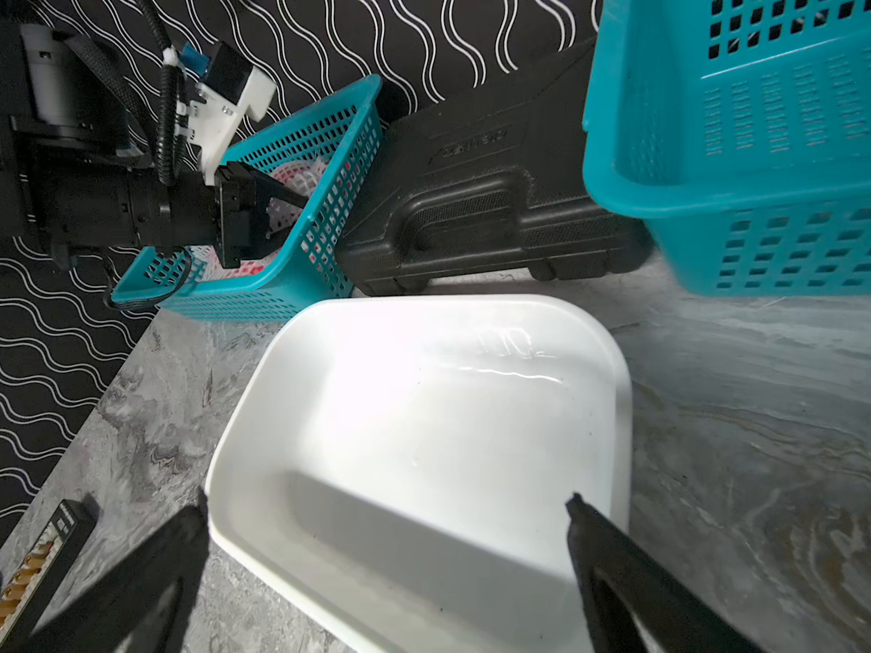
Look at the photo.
Input: Along the gripper's pointing direction, would the teal basket at pixel (756,107) lie beyond a 10 cm advance?
(A) Yes
(B) No
Output: A
Input: Looking at this wrist-camera photo, should the end effector go up or down to be pointed right at the teal basket at pixel (756,107)?
(A) down
(B) up
Output: B
Input: Find the left/right offset of the teal basket at pixel (756,107) relative to the tips of the gripper.
(A) right: 24.9 cm
(B) left: 24.9 cm
Output: A
